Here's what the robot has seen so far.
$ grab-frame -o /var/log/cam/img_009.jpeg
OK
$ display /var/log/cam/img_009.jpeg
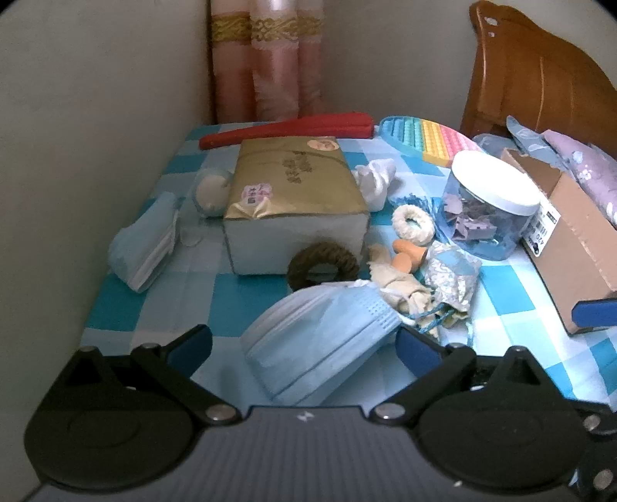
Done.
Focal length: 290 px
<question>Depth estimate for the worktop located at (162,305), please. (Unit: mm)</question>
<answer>The worktop located at (162,305) sits about 193 mm away.</answer>
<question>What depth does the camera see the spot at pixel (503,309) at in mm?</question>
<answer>Approximately 198 mm.</answer>
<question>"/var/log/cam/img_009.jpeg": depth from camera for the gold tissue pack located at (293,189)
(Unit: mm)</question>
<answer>Approximately 192 mm.</answer>
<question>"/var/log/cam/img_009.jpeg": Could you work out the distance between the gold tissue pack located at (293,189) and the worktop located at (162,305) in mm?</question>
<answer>~128 mm</answer>
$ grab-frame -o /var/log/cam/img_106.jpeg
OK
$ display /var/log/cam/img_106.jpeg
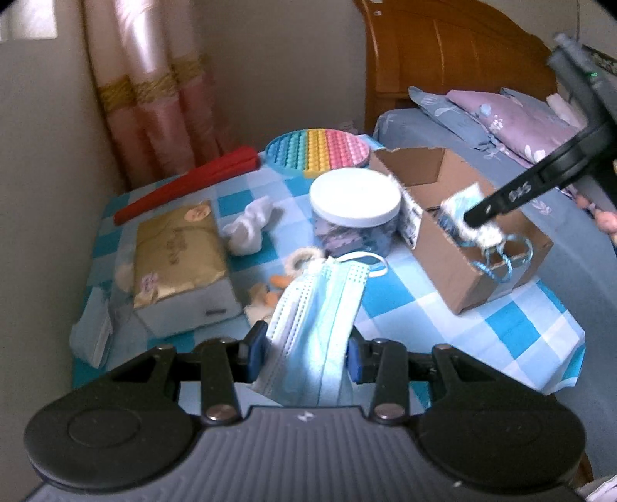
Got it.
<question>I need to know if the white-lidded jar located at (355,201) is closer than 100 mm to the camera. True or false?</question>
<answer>False.</answer>
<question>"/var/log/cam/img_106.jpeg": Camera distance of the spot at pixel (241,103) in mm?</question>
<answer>I'd estimate 1028 mm.</answer>
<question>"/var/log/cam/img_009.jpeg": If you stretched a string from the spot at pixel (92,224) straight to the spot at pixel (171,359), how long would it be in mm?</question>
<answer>I get 174 mm.</answer>
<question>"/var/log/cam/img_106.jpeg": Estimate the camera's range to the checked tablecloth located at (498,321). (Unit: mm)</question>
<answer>Estimated at 248 mm.</answer>
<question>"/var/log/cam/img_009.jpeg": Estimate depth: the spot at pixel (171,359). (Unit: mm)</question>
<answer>It's about 99 mm away.</answer>
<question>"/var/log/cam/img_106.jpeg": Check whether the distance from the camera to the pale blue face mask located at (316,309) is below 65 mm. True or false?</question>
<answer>False.</answer>
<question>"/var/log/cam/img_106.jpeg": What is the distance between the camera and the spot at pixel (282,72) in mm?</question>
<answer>Roughly 994 mm.</answer>
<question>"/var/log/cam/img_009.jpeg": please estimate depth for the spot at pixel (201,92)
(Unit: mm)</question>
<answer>467 mm.</answer>
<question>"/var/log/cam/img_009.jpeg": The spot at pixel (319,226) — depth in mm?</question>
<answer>It's about 186 mm away.</answer>
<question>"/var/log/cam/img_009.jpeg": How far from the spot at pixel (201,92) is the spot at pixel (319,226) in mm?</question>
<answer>It's about 467 mm.</answer>
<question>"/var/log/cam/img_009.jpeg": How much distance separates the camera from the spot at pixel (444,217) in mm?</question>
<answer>The camera is 261 mm from the spot at pixel (444,217).</answer>
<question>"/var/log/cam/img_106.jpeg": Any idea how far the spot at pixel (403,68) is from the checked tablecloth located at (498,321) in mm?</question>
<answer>Approximately 1124 mm.</answer>
